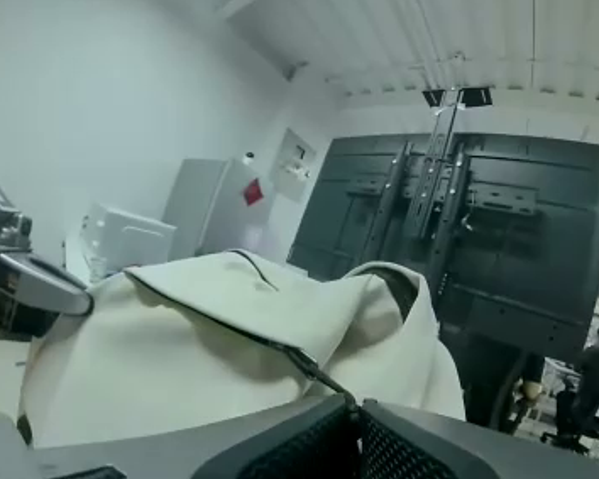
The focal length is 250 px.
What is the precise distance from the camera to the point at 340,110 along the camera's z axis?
2.795 meters

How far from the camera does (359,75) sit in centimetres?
236.5

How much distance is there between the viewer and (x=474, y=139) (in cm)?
76.2

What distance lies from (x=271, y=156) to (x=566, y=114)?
2585 mm

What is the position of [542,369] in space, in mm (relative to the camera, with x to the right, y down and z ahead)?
(1392, 753, 954)

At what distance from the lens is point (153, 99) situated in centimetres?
174.8

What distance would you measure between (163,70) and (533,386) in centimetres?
332.2

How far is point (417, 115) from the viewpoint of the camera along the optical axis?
2.550 metres

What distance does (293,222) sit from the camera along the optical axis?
2678mm

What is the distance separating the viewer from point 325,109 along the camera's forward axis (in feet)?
8.849

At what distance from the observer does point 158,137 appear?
6.027 ft

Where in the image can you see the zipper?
(305,363)

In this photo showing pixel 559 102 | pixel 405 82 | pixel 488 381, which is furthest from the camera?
pixel 405 82

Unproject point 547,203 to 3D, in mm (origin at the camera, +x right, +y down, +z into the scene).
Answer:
(718, -128, 539)

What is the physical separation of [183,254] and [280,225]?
107.2cm

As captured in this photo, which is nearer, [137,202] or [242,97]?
[137,202]

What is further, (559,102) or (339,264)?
(559,102)

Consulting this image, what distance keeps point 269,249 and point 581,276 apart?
2.345 m
